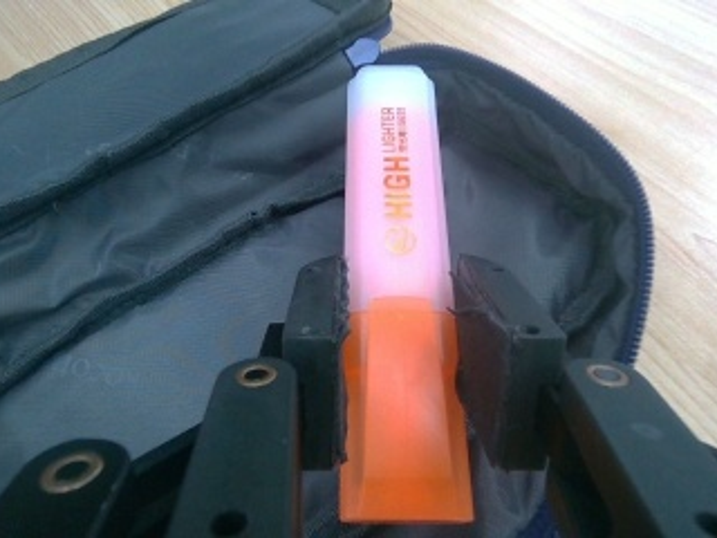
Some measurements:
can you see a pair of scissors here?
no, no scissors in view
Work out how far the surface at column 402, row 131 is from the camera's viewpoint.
11.8 cm
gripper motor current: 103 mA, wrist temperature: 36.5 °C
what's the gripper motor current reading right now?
the gripper motor current is 103 mA.
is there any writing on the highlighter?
yes, it has the words high lighter printed on it.
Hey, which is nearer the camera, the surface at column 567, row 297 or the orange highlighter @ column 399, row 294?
the orange highlighter @ column 399, row 294
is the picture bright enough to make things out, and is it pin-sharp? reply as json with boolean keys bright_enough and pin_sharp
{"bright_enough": true, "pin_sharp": false}
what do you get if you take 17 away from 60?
43
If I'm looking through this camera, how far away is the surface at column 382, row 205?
10.1 cm
